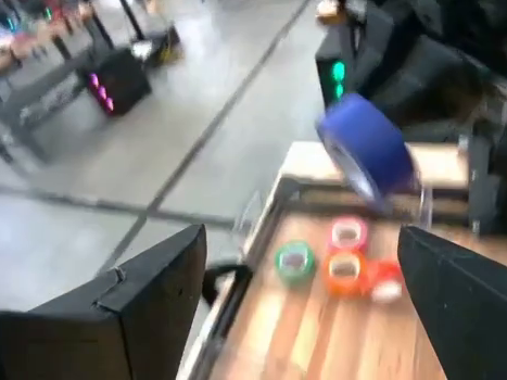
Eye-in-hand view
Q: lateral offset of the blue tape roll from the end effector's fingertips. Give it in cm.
3.4 centimeters to the right.
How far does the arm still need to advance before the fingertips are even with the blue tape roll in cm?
8.0 centimeters ahead.
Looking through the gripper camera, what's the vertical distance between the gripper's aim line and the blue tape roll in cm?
Roughly 1.8 centimeters up.
